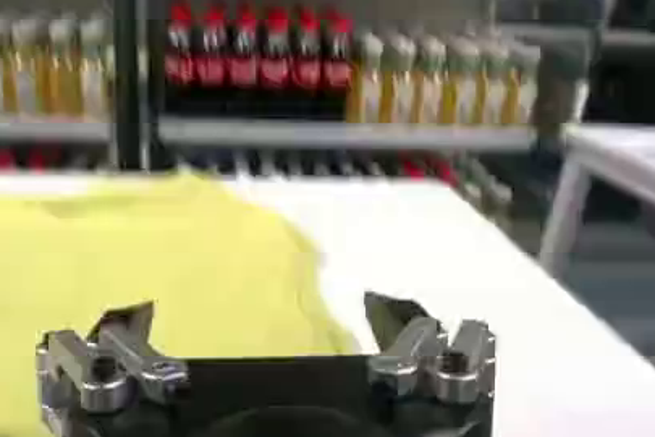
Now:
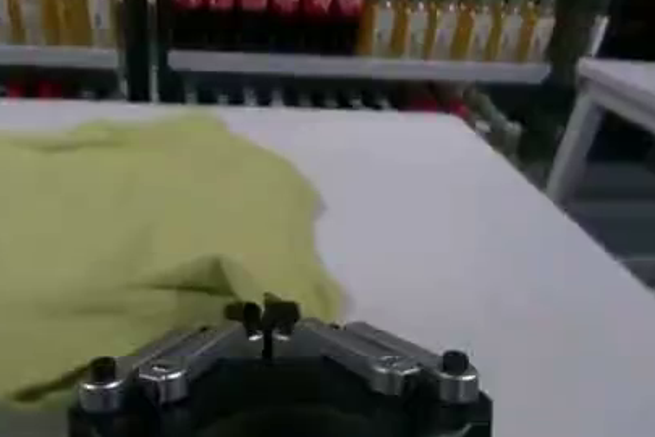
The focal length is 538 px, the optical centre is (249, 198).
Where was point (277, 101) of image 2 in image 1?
[268, 168]
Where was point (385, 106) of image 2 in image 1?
[376, 171]
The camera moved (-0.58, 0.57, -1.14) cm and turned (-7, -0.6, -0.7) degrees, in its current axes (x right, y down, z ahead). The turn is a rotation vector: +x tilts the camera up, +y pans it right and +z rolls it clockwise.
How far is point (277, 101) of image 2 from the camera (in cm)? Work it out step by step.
In image 1: (268, 168)
Lens distortion: small
Without the rotation = (268, 168) rotated by (7, 0.6, 0.7) degrees = (275, 102)
Disparity in x = 275 − 277 = -2 px, too small to triangulate
Estimated depth ≈ 132.2 cm
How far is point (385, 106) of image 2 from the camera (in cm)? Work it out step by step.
In image 1: (376, 171)
Lens distortion: small
Without the rotation = (376, 171) rotated by (7, 0.6, 0.7) degrees = (384, 106)
Disparity in x = 384 − 385 = -1 px, too small to triangulate
Estimated depth ≈ 136.1 cm
